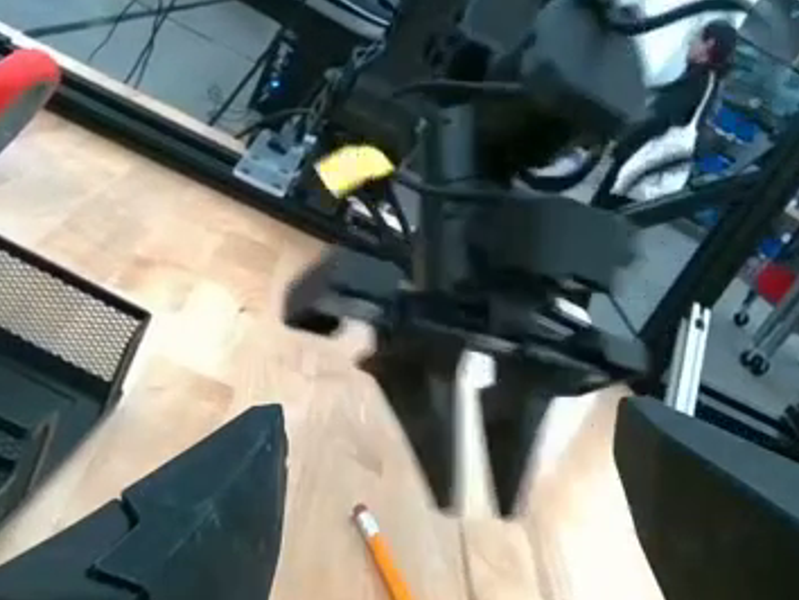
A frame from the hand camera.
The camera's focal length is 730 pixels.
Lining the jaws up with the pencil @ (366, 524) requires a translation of 0.7 inches left and 6.7 inches down.
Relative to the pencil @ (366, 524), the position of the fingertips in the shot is higher.
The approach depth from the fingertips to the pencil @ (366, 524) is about 7.9 inches.
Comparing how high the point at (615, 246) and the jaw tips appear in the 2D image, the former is higher.
